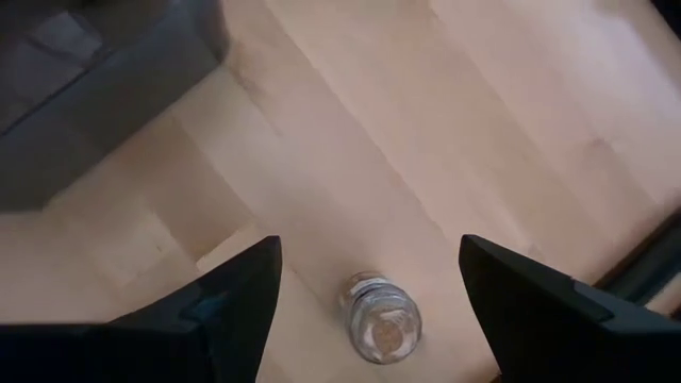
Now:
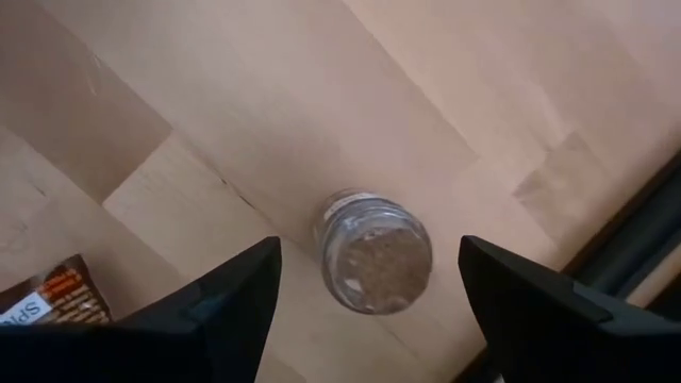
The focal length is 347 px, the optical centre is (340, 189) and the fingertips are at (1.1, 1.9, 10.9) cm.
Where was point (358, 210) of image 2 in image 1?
[375, 291]
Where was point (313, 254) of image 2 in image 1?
[341, 319]
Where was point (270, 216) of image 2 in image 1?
[312, 286]
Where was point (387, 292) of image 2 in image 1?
[390, 348]
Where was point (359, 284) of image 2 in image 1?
[373, 341]
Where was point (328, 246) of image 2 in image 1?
[353, 315]
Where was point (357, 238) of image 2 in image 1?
[374, 311]
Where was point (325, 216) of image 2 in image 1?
[351, 291]
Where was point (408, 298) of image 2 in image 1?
[404, 353]
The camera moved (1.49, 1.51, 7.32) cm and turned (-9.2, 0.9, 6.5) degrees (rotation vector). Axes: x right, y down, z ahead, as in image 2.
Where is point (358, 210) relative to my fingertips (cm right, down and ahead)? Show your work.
Match in image 1: (375, 291)
Lens distortion: small
Corrected for the turn = (375, 291) rotated by (9.2, -0.9, -6.5) degrees = (376, 229)
Parallax in y = 229 - 210 = 19 px
Pixels from centre = 229 - 189 = 40 px
Depth = (focal length * move down - pixels from centre * move ahead) / parallax = (347 * 1.51 - 40 * 7.32) / 19 = (523.97 - 292.8) / 19 = 231.17 / 19 = 12.2 cm
Right of the camera = (x - centre x) * depth / focal length = (358 - 340) * 12.2 / 347 = 0.6 cm
Down from the camera = (y - centre y) * depth / focal length = (210 - 189) * 12.2 / 347 = 0.7 cm
From the fingertips = (right, down, depth) - fingertips = (0.6, 0.7, 12.2) - (1.1, 1.9, 10.9) = (-0.5, -1.2, 1.3) cm
Would closing now pinch that exact spot? no
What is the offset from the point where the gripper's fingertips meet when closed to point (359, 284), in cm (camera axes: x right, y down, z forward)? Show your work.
Match in image 1: (373, 341)
Lens distortion: small, but the point shifts too little to triangulate reliably
Estimated depth ≈ 11.6 cm
Right of the camera = (x - centre x) * depth / focal length = (359 - 340) * 11.6 / 347 = 0.6 cm
Down from the camera = (y - centre y) * depth / focal length = (284 - 189) * 11.6 / 347 = 3.2 cm
From the fingertips = (right, down, depth) - fingertips = (0.6, 3.2, 11.6) - (1.1, 1.9, 10.9) = (-0.5, 1.3, 0.7) cm
Would closing now pinch that exact spot? maybe
